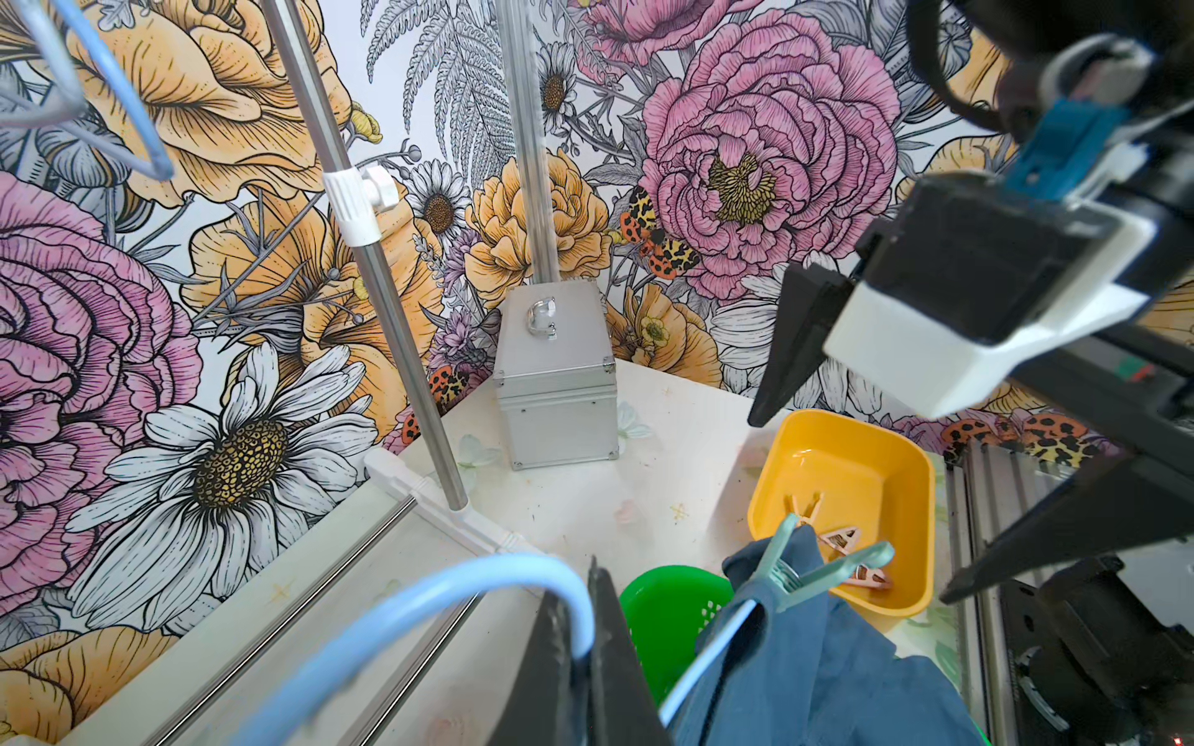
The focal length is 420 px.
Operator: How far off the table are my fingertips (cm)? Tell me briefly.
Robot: The fingertips are 37.3 centimetres off the table.
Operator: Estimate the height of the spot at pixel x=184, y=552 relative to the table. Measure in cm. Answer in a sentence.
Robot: Measured up from the table, the spot at pixel x=184, y=552 is at 7.6 centimetres.
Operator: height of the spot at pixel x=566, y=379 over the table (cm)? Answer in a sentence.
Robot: Relative to the table, the height of the spot at pixel x=566, y=379 is 14.7 centimetres.
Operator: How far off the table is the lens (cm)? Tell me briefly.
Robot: The camera is 46.8 centimetres above the table.
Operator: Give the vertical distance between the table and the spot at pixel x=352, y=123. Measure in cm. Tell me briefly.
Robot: The spot at pixel x=352, y=123 is 42.8 centimetres above the table.
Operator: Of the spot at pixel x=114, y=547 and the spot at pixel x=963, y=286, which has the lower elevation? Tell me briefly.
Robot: The one that's lower is the spot at pixel x=114, y=547.
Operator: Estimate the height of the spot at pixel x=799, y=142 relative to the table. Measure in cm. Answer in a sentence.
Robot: Relative to the table, the height of the spot at pixel x=799, y=142 is 36.1 centimetres.
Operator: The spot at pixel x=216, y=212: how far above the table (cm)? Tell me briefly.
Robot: The spot at pixel x=216, y=212 is 37.7 centimetres above the table.
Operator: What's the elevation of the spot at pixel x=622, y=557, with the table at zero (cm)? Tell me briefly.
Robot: The spot at pixel x=622, y=557 is 0.0 centimetres above the table.
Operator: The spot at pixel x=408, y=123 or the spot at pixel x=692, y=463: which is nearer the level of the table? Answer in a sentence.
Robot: Of the spot at pixel x=408, y=123 and the spot at pixel x=692, y=463, the spot at pixel x=692, y=463 is lower.
